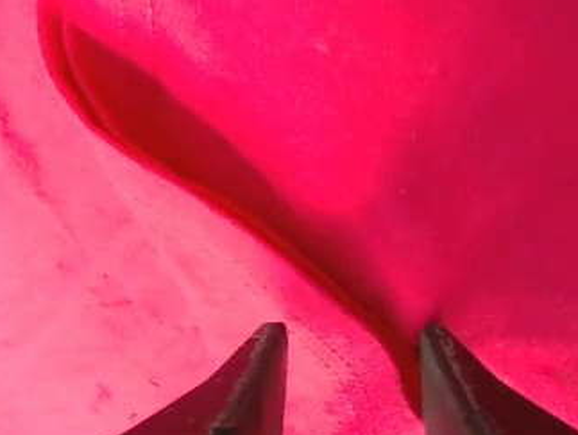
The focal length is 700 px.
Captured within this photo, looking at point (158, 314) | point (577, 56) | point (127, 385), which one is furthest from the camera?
point (127, 385)

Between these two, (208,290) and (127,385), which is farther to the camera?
(127,385)

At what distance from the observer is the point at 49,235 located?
221 mm

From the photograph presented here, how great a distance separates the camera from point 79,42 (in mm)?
158

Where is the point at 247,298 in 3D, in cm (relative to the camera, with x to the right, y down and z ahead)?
(-1.0, 2.0, 17.3)

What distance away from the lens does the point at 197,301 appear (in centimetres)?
19.2

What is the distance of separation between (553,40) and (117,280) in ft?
0.485

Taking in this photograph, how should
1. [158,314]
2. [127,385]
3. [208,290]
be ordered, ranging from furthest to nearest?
1. [127,385]
2. [158,314]
3. [208,290]

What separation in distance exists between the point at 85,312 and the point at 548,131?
16.8cm

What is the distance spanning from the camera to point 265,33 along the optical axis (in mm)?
134

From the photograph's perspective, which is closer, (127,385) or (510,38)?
(510,38)

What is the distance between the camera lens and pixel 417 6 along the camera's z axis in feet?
0.378

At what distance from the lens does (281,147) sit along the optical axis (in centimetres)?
14.5

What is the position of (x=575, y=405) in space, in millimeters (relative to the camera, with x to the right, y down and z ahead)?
(59, 39, 138)

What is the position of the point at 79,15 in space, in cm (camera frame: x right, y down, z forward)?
(-4.4, -4.3, 15.5)

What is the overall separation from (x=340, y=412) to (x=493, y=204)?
0.073 m

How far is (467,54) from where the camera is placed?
0.114 m

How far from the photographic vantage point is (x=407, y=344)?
151 millimetres

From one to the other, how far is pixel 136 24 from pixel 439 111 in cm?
6.7

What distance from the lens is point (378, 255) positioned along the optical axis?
143 millimetres

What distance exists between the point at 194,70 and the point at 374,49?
42 mm

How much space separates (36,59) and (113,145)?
0.116ft

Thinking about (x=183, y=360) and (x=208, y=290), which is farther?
(x=183, y=360)
